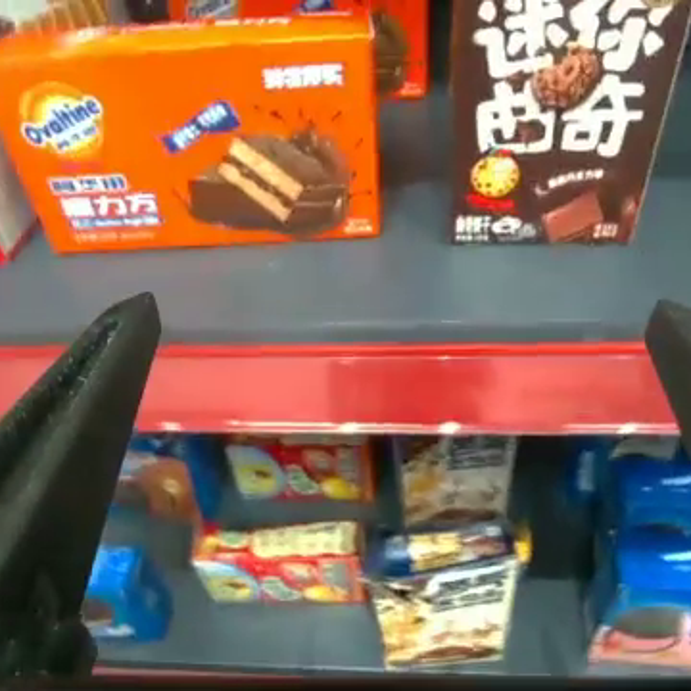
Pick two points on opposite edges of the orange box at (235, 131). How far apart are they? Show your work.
Physical size: about 17.4 cm
Endpoints: (4, 143), (374, 124)
Size in pixels = sqrt((374 - 4)^2 + (143 - 124)^2) = 370 px
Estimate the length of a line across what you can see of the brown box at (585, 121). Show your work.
Physical size: about 8.7 cm
Endpoints: (455, 121), (661, 121)
Size in pixels = 661 - 455 = 206 px
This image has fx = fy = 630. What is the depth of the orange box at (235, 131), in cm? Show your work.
Depth = focal length * physical size / size in pixels = 630 * 17.4 / 370 = 29.6 cm
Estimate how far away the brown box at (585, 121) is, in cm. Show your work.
Depth = focal length * physical size / size in pixels = 630 * 8.7 / 206 = 26.6 cm
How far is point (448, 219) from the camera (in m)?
0.309
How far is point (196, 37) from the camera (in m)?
0.266
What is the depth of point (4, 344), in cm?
30.7
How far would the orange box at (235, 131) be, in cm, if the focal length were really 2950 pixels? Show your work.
Depth = focal length * physical size / size in pixels = 2950 * 17.4 / 370 = 138.7 cm
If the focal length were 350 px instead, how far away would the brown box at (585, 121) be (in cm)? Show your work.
Depth = focal length * physical size / size in pixels = 350 * 8.7 / 206 = 14.8 cm
